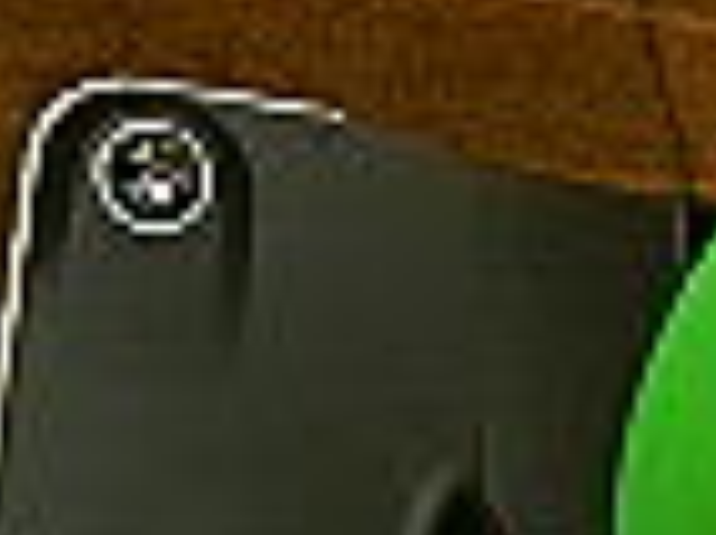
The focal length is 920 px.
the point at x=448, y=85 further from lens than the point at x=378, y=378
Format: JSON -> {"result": true}
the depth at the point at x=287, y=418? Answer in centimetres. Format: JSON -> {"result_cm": 45.1}
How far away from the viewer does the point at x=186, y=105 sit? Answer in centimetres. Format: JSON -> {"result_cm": 47.4}
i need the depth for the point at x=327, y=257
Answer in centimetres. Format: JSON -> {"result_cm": 47.9}
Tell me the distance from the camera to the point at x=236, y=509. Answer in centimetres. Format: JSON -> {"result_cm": 43.4}
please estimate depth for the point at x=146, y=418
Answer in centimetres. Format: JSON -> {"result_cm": 43.7}
